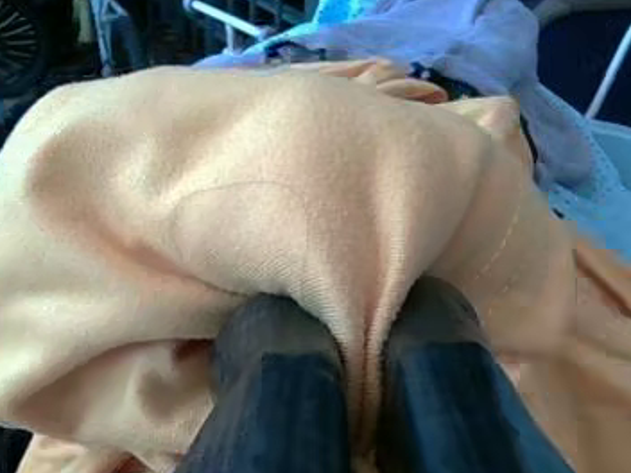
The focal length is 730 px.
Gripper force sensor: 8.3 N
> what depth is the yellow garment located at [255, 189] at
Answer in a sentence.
In this image, the depth of the yellow garment located at [255, 189] is roughly 8.7 cm.
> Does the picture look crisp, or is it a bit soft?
It looks a bit soft, with fine detail smeared in places.
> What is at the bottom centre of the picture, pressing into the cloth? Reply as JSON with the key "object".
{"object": "two dark gripper fingers"}
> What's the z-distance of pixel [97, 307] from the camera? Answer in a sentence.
The picture puts pixel [97, 307] at a depth of 9.6 cm.
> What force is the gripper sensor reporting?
The gripper force sensor reports 8.3 N.
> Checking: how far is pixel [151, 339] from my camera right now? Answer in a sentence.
The depth at pixel [151, 339] is 9.7 cm.
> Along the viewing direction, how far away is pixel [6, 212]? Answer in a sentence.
The camera's distance to pixel [6, 212] comes out to 10.0 cm.
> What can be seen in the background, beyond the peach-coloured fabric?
There is more fabric in lavender and light blue, with a dark, cluttered area behind it.
